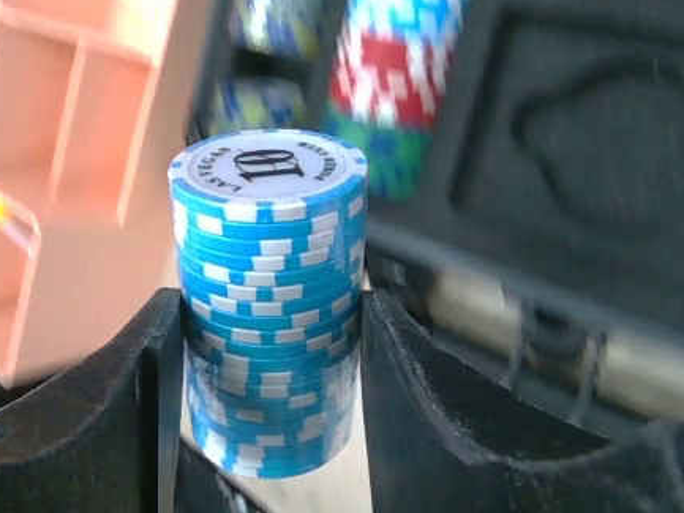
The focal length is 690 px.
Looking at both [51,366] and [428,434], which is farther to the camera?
[51,366]

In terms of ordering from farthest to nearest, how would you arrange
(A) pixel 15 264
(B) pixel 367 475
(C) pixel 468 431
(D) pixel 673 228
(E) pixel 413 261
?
(A) pixel 15 264, (B) pixel 367 475, (E) pixel 413 261, (D) pixel 673 228, (C) pixel 468 431

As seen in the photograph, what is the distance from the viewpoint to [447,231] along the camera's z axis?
0.23 metres

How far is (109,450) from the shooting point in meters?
0.07

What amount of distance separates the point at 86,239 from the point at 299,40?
14.3 centimetres

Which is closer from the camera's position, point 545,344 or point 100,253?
point 545,344

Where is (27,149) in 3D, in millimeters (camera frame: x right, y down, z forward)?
(-157, -53, 328)

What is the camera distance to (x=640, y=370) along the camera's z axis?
24.1 cm

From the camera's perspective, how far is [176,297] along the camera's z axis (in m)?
0.13

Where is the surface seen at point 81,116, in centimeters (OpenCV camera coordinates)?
(-12.4, -6.7, 31.4)

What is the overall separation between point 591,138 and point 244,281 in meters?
0.15

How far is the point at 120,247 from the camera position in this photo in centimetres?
33.5

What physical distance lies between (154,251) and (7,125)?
9.7 cm

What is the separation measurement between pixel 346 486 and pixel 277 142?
0.746 ft

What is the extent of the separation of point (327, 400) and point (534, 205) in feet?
0.39

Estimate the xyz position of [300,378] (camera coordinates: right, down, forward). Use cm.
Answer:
(-0.8, 2.3, 13.3)

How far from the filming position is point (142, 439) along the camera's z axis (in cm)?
8.7

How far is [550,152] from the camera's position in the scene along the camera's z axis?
23.2 centimetres

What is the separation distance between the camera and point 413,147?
229 millimetres

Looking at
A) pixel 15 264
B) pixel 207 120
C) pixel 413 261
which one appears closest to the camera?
pixel 413 261

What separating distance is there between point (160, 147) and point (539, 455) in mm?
290

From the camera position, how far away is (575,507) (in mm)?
47

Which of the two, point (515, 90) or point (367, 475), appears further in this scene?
point (367, 475)
